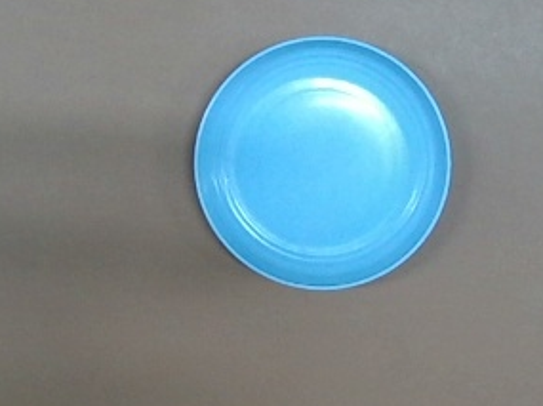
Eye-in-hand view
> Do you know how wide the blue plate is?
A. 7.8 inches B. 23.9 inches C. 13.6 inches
A
